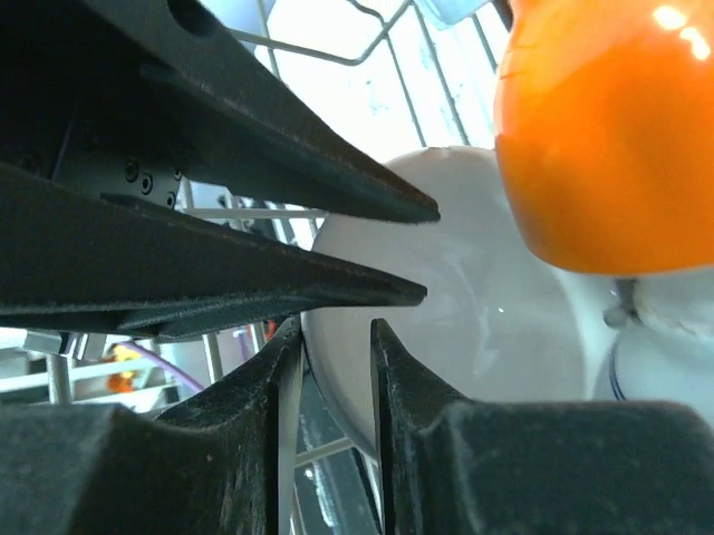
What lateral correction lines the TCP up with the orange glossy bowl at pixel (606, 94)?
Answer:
Right by 5 centimetres
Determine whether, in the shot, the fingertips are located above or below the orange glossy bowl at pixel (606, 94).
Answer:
Below
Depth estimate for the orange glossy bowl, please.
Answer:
Approx. 8 centimetres
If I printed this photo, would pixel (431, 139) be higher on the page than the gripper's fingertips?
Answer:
Yes
